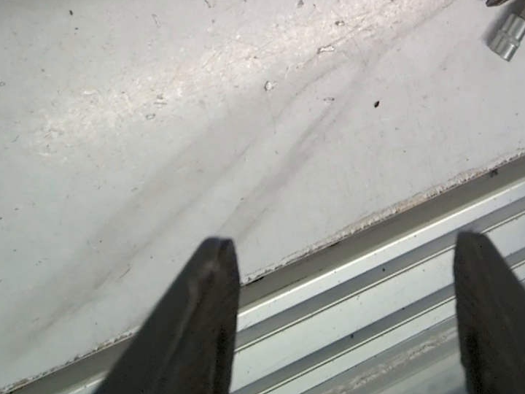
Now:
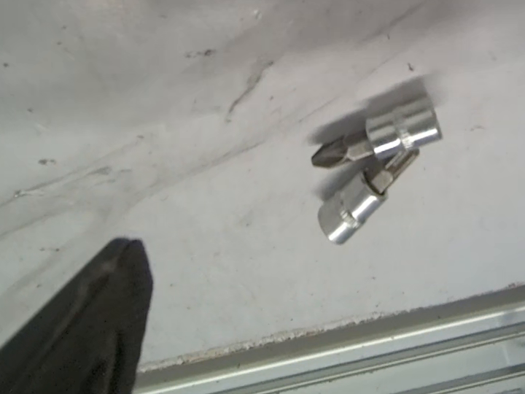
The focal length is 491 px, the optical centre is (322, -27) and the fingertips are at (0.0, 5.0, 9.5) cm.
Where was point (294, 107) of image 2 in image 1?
out of view
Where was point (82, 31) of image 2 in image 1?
out of view
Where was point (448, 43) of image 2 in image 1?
out of view
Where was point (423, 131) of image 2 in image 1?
out of view
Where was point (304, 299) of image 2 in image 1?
[475, 138]
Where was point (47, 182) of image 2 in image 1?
[336, 40]
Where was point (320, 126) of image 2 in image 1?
out of view
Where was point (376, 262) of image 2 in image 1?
[518, 98]
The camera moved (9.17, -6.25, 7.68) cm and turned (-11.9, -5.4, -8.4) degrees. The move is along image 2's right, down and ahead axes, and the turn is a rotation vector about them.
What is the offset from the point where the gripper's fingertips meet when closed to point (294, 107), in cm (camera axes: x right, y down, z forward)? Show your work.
In image 1: out of view, so can't triangulate
Depth ≈ 11.9 cm
Right of the camera ≈ -0.7 cm
Down from the camera ≈ 3.0 cm
Offset = (right, down, depth) - fingertips = (-0.7, 3.0, 11.9) - (0.0, 5.0, 9.5) = (-0.7, -2.0, 2.4) cm
Would the fingertips close on that exact spot? no
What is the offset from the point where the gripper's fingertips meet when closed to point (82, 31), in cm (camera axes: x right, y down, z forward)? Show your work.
In image 1: out of view, so can't triangulate
Depth ≈ 10.2 cm
Right of the camera = (x - centre x) × depth / focal length = (82 - 322) × 10.2 / 491 = -5.0 cm
Down from the camera = (y - centre y) × depth / focal length = (31 - (-27)) × 10.2 / 491 = 1.2 cm
Offset = (right, down, depth) - fingertips = (-5.0, 1.2, 10.2) - (0.0, 5.0, 9.5) = (-5.0, -3.8, 0.7) cm
Would the fingertips close on that exact spot? no
